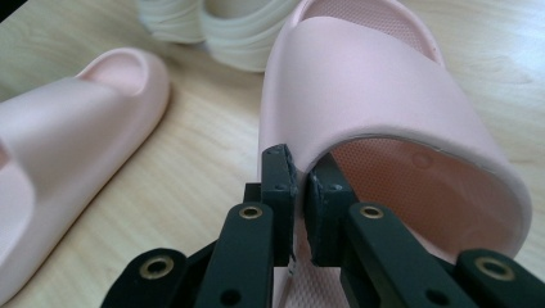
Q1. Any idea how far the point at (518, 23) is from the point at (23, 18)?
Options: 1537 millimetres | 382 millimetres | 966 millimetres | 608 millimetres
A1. 608 millimetres

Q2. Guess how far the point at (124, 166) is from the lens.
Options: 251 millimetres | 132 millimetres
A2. 251 millimetres

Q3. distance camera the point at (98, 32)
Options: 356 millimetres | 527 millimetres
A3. 356 millimetres

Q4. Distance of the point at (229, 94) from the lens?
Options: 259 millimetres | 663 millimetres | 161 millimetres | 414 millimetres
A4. 259 millimetres

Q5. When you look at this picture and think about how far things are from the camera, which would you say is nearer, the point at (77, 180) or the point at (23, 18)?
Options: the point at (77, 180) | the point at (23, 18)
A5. the point at (77, 180)

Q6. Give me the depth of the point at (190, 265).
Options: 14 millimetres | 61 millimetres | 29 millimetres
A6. 61 millimetres

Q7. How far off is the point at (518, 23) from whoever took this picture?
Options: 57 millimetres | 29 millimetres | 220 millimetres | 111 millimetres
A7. 220 millimetres

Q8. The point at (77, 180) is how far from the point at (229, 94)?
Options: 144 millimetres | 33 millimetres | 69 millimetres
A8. 144 millimetres

